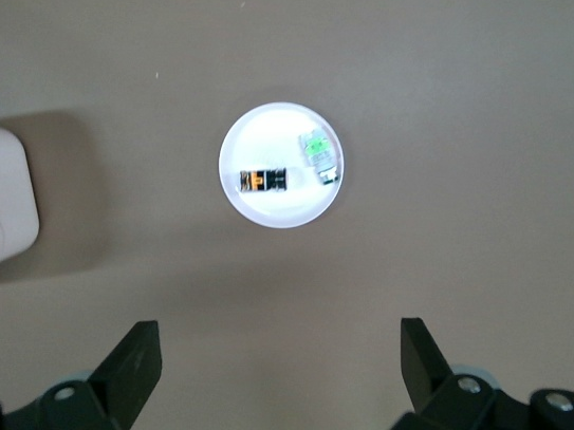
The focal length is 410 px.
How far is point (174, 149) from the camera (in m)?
0.625
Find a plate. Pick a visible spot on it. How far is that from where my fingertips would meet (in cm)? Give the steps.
Where the fingertips would meet: pixel (279, 326), depth ≈ 16.4 cm
Plate: pixel (263, 139), depth ≈ 61.6 cm
Forward = object depth - fingertip depth = 61.6 - 16.4 = 45.2 cm
Right of the fingertips ≈ -5.4 cm
Down from the fingertips ≈ -11.7 cm
Total distance = √(forward² + right² + down²) = √(45.2² + (-5.4)² + (-11.7)²) = 47.0 cm
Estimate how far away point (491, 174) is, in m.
0.607
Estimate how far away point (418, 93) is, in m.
0.603
